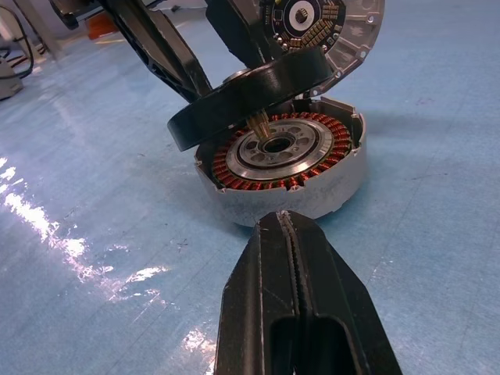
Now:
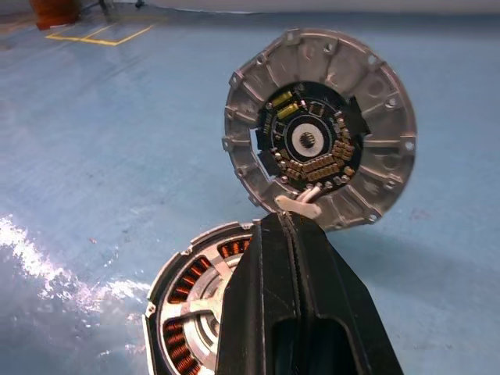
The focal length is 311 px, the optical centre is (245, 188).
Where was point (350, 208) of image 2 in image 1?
[344, 58]
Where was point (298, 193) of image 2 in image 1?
hidden
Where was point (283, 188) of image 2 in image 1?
hidden
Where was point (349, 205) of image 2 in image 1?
[343, 55]
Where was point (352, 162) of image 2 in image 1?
[339, 19]
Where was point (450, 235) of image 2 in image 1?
[434, 97]
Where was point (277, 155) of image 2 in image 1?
[279, 39]
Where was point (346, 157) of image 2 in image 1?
[333, 16]
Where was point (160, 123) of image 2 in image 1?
[169, 95]
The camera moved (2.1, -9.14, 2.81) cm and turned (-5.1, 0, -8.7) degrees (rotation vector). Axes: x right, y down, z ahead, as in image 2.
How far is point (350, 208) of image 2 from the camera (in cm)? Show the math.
Same point in image 1: (344, 58)
Lens distortion: small
Without the rotation = (344, 58) rotated by (5.1, 0, 8.7) degrees = (369, 42)
Disparity in y = 42 - 208 = -166 px
Pixels from centre = 42 - 188 = -146 px
Depth = (focal length * move down - pixels from centre * move ahead) / disparity = (311 * (-9.14) - (-146) * 2.81) / (-166) = (-2842.54 - (-410.26)) / (-166) = -2432.28 / (-166) = 14.7 cm
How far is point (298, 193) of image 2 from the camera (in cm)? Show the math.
Same point in image 1: hidden, so can't triangulate
Depth by eye ≈ 16.1 cm
